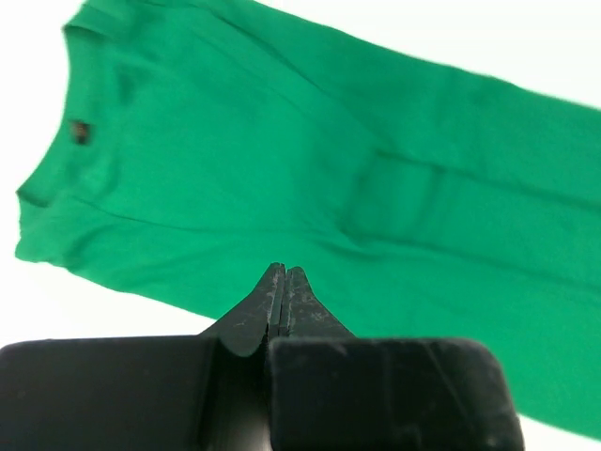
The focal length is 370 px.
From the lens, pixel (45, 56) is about 28 centimetres away.
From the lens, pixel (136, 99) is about 28 centimetres away.
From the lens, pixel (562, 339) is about 28 centimetres away.
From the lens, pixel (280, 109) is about 28 centimetres away.
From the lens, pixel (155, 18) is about 28 centimetres away.
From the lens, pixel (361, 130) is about 28 centimetres away.
